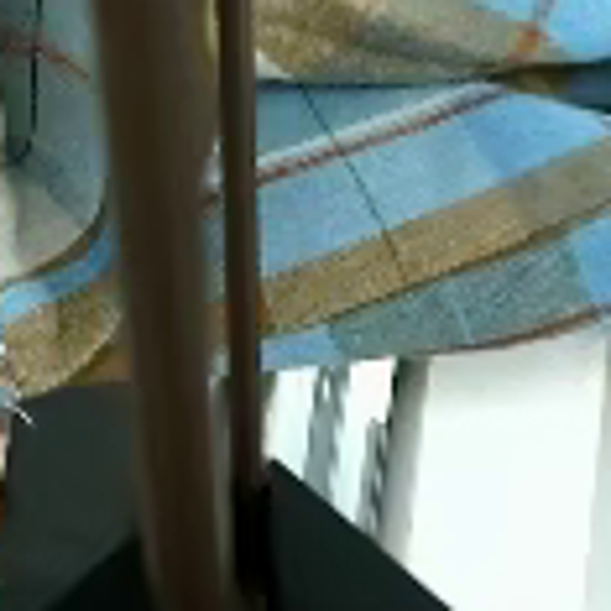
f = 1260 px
**Is distance camera to the surface at (514,127) smaller than 70cm? Write 1 for yes and 0 for no.**
1

**Which one's further back, the surface at (321,462) or the surface at (86,248)?**
The surface at (321,462)

**Estimate the camera's range to the surface at (305,415).**
Approx. 32.7cm

